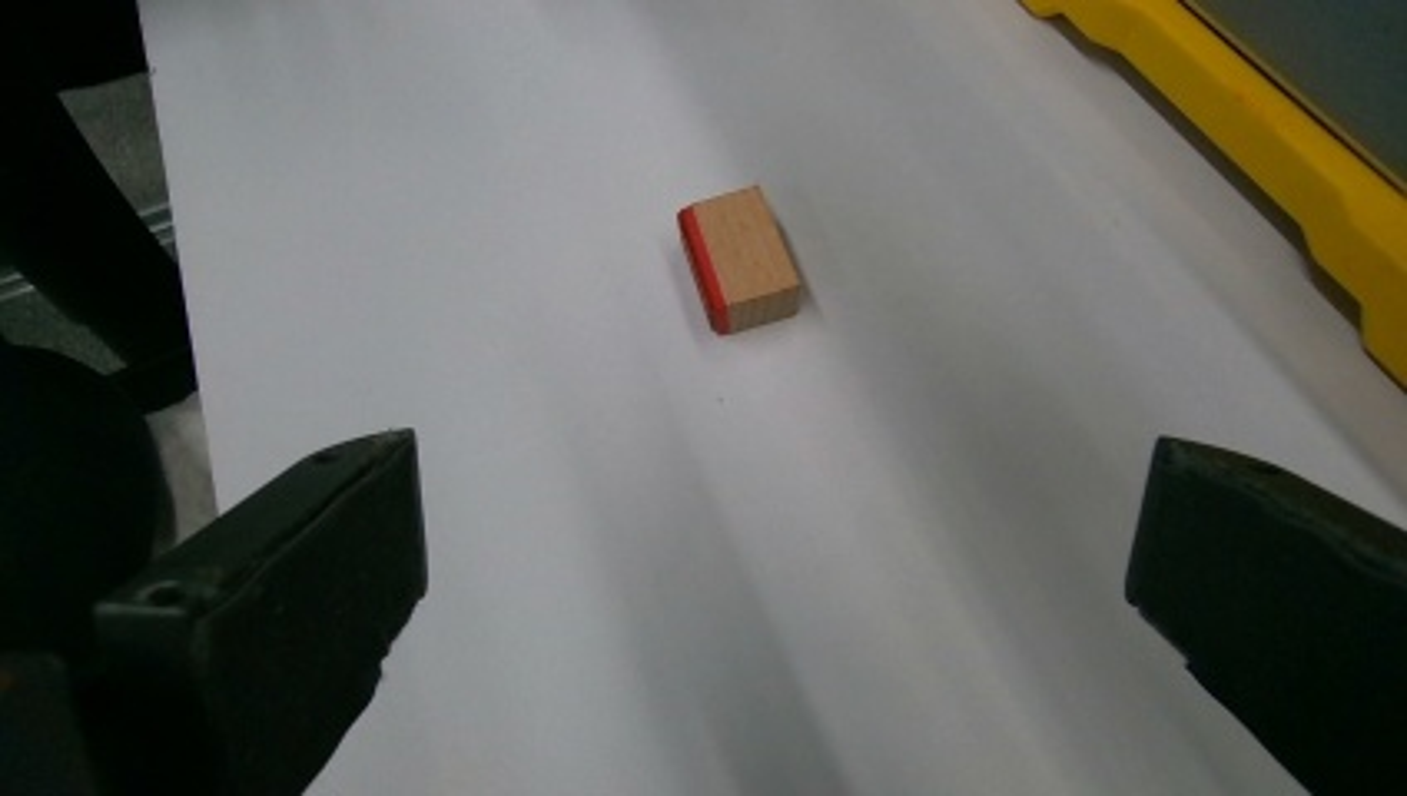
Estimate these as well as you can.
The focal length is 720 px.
The true length of the small wooden block, not its pixel size, is 4 cm.
